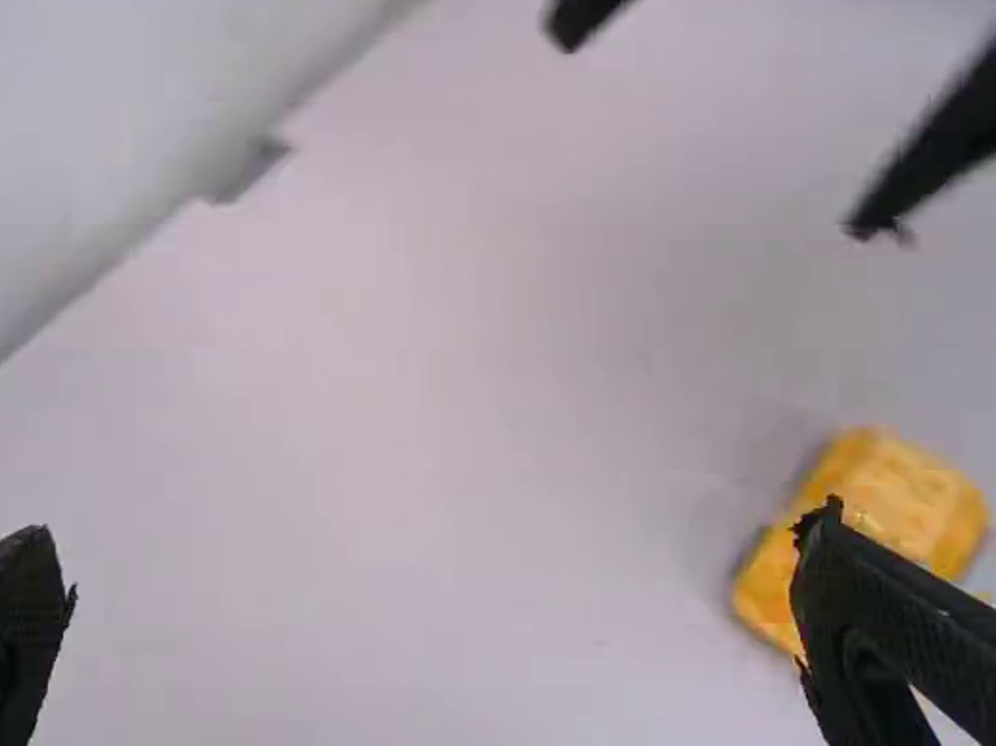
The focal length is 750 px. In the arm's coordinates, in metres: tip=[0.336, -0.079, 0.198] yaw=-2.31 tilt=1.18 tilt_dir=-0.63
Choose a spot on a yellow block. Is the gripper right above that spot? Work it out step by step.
Yellow block: at (910, 501)
Going straight down, the gripper lands: below the picture
Gap right in the picture ≈ 0.129 m
Gap up in the picture ≈ 0.083 m
Picture right, in the arm's axes = (cos(yaw), sin(yaw)) = (cos(-2.31), sin(-2.31)) = (-0.674, -0.739)
Picture up, in the arm's axes = (-sin(yaw), cos(yaw)) = (0.739, -0.674)
Move = gap right × picture right + gap up × picture up = 0.129 × (-0.674, -0.739) + 0.083 × (0.739, -0.674) = (-0.026, -0.151) m
Target = tip + move = (0.336, -0.079) + (-0.026, -0.151) = (0.310, -0.230) m
Distance to move = √((-0.026)² + (-0.151)²) = 0.153 m
Lined up (within 0.02 m)? 0.153 ≥ 0.02, so no
